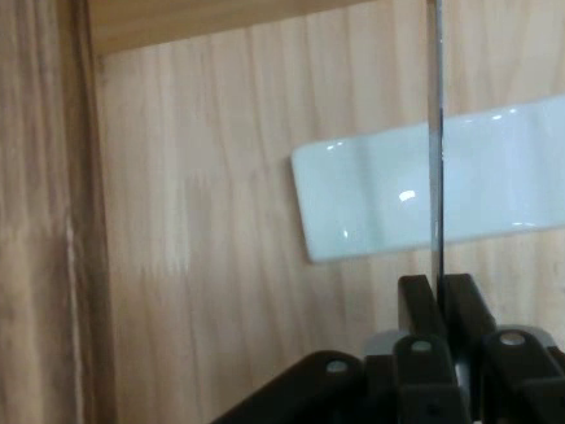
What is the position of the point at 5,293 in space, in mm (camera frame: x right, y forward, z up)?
(-74, 216, -22)

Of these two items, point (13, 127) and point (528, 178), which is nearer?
point (13, 127)

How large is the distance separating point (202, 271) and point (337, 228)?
62 millimetres

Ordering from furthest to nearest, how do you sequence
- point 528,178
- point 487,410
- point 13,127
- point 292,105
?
point 292,105 > point 528,178 > point 13,127 > point 487,410

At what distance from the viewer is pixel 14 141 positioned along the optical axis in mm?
220

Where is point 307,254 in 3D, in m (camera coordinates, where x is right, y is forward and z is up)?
(0.010, 0.298, -0.016)

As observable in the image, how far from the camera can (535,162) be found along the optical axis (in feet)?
0.855

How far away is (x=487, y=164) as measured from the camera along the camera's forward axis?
0.264 m

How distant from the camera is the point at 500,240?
27.6cm

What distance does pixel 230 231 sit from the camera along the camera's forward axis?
1.018ft

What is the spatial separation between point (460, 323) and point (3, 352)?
123 millimetres

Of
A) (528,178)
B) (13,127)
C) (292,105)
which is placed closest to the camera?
(13,127)

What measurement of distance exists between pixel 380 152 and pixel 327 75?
45mm

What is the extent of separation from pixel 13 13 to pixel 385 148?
0.127 meters

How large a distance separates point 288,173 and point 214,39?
0.210 feet

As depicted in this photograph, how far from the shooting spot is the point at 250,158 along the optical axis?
0.310m

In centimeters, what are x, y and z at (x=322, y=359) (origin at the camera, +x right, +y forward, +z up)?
(0.7, 14.7, -2.8)

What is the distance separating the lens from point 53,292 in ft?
0.696

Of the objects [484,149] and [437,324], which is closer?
[437,324]

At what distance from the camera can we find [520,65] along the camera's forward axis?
0.280m

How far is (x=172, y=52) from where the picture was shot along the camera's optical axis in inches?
12.82

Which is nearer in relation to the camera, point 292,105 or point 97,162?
point 97,162
